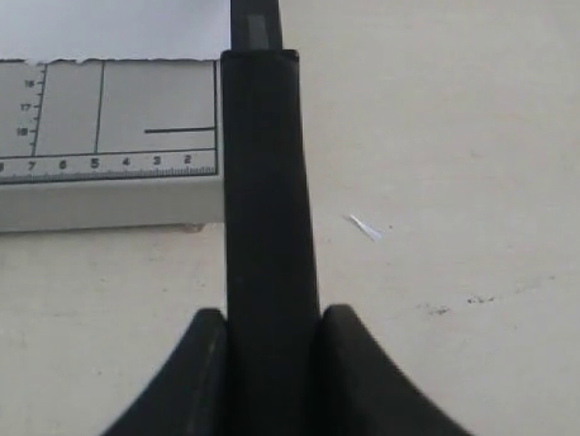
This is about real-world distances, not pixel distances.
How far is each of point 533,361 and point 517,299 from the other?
22 mm

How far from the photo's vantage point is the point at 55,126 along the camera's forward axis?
0.683ft

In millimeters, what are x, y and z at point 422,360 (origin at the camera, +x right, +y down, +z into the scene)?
(45, 48, 218)

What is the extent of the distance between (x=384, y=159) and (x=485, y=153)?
0.136 ft

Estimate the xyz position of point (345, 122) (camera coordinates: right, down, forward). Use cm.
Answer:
(2.3, -4.0, 26.0)

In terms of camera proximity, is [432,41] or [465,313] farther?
[432,41]

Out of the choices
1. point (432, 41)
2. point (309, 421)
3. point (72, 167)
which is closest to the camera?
point (309, 421)

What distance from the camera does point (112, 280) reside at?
0.225 meters

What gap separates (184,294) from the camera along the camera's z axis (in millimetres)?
224

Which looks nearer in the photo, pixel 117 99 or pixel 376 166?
pixel 117 99

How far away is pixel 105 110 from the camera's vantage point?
8.34 inches

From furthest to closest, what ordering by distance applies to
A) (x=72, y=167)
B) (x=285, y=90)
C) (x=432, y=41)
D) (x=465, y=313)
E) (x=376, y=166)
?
(x=432, y=41) → (x=376, y=166) → (x=465, y=313) → (x=72, y=167) → (x=285, y=90)

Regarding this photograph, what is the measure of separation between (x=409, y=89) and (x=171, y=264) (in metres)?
0.126

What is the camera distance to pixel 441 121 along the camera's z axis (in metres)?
0.263

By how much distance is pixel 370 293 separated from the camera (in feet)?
0.747

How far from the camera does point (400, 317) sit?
0.224 metres

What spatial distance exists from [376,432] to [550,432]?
0.530ft

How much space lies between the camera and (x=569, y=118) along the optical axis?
0.874 feet

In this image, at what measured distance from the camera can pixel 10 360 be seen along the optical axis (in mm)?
210

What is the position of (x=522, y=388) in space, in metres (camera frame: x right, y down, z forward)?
(0.077, 0.057, 0.216)

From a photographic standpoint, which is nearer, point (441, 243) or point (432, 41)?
point (441, 243)

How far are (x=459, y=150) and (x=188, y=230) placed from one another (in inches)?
4.50

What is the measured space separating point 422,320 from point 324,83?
0.109 meters
